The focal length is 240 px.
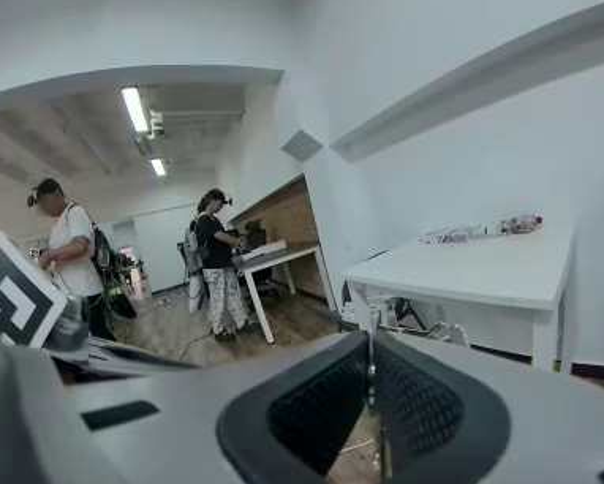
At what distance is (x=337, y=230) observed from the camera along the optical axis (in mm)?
1767

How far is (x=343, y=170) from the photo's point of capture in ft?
5.53

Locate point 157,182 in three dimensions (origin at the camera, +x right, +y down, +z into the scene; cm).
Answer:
(-377.6, -141.7, 589.9)

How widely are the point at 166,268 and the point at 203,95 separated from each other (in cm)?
429.8

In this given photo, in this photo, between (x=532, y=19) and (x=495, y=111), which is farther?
(x=495, y=111)

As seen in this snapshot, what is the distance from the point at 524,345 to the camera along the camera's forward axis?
83.1 centimetres

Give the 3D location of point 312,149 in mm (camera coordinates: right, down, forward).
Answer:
(59, -703, 1750)

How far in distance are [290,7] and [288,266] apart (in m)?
3.20

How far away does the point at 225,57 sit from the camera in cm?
143.3

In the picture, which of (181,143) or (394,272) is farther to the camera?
(181,143)

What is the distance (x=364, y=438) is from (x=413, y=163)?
137.2 cm

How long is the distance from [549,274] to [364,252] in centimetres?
135.9

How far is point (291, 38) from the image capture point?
1.61m

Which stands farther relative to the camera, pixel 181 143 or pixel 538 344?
pixel 181 143

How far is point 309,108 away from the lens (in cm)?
158.8

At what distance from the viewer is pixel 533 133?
0.58 m

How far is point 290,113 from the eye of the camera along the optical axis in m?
1.67

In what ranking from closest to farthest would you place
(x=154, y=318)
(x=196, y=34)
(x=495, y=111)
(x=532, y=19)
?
(x=532, y=19)
(x=495, y=111)
(x=196, y=34)
(x=154, y=318)

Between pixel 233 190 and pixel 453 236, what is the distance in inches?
198.40

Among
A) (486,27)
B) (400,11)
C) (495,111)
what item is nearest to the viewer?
(486,27)

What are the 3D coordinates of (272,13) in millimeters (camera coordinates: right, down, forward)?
(-374, -1890, 1547)

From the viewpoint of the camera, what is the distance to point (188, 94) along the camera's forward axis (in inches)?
128.38

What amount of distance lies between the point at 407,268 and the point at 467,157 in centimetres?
63.0
